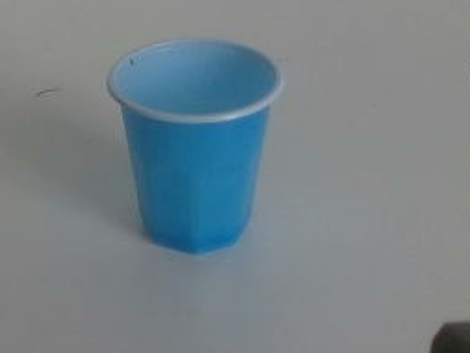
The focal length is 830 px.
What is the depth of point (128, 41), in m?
0.571
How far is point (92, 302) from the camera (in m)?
0.354
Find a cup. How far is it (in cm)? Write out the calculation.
Location: (196, 88)
Opposite edges: (155, 242), (206, 38)
Apparent size = sqrt((206 - 155)^2 + (242 - 38)^2) = 210 px
True size: about 9.7 cm
Distance = focal length * true size / apparent size = 830 * 9.7 / 210 = 38.3 cm
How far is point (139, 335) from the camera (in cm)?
33.7
